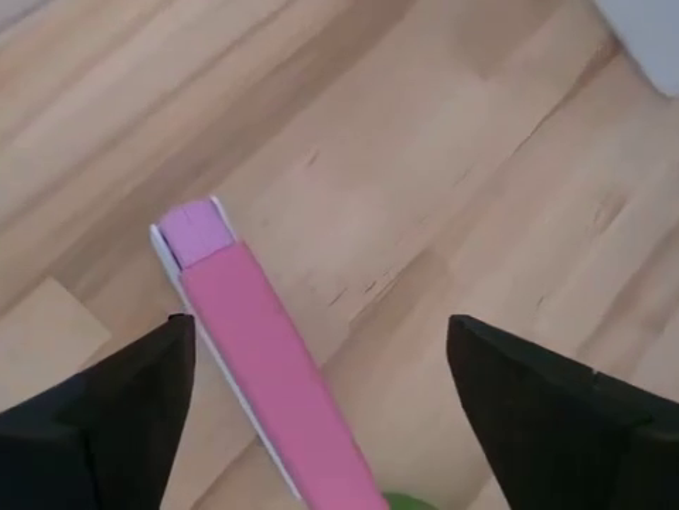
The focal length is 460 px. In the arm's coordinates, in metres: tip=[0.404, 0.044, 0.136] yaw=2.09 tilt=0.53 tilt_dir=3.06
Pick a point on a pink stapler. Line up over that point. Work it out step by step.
Pink stapler: at (248, 332)
Spot straight below the gripper: (248, 322)
Offset right in the picture ≈ -0.001 m
Offset up in the picture ≈ -0.004 m
Picture right, in the arm's axes = (cos(yaw), sin(yaw)) = (cos(2.09), sin(2.09)) = (-0.496, 0.868)
Picture up, in the arm's axes = (-sin(yaw), cos(yaw)) = (-0.868, -0.496)
Move = offset right * picture right + offset up * picture up = -0.001 * (-0.496, 0.868) + (-0.004) * (-0.868, -0.496) = (0.004, 0.001) m
New position = tip + move = (0.404, 0.044) + (0.004, 0.001) = (0.408, 0.045) m
Length of the move = sqrt(0.004^2 + 0.001^2) = 0.004 m
Lined up before moving (within 0.02 m)? 0.004 < 0.02, so yes
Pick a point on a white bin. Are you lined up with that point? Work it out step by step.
White bin: at (675, 33)
Spot straight below the gripper: (248, 322)
Offset right in the picture ≈ 0.292 m
Offset up in the picture ≈ 0.182 m
Picture right, in the arm's axes = (cos(yaw), sin(yaw)) = (cos(2.09), sin(2.09)) = (-0.496, 0.868)
Picture up, in the arm's axes = (-sin(yaw), cos(yaw)) = (-0.868, -0.496)
Move = offset right * picture right + offset up * picture up = 0.292 * (-0.496, 0.868) + 0.182 * (-0.868, -0.496) = (-0.303, 0.163) m
New position = tip + move = (0.404, 0.044) + (-0.303, 0.163) = (0.101, 0.207) m
Length of the move = sqrt((-0.303)^2 + 0.163^2) = 0.344 m
Lined up (within 0.02 m)? 0.344 >= 0.02, so no
